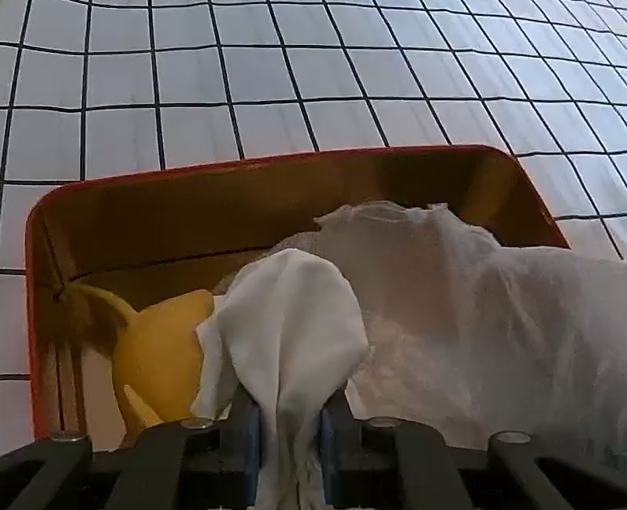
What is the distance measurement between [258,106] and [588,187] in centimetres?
19.4

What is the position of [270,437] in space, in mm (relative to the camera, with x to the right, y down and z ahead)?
(-9, 40, 126)

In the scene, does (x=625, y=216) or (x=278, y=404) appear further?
(x=625, y=216)

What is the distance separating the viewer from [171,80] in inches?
11.96

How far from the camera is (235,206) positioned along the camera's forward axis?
214 millimetres

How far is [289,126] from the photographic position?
300 millimetres

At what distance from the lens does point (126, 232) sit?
0.666ft

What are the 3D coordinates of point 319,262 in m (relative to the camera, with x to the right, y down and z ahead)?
(0.002, 0.002, 0.155)

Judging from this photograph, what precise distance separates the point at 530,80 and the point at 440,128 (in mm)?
101

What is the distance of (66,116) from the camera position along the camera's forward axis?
0.896 ft

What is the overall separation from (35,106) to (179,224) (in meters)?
0.13

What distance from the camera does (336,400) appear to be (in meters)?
0.12

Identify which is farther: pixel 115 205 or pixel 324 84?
pixel 324 84

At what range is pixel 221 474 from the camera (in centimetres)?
9.0

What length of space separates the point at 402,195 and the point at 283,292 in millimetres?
98

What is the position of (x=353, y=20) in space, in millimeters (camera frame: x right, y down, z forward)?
(27, -154, 367)

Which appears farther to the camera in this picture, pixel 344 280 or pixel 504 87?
pixel 504 87

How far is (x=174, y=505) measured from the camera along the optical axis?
0.238 ft

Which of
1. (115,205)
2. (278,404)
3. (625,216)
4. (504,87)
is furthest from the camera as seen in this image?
(504,87)

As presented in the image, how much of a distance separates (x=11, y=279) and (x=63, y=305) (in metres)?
0.04

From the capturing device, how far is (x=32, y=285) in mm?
156

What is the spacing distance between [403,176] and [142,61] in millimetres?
173

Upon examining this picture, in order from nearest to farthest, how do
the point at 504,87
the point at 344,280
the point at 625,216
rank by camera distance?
the point at 344,280, the point at 625,216, the point at 504,87
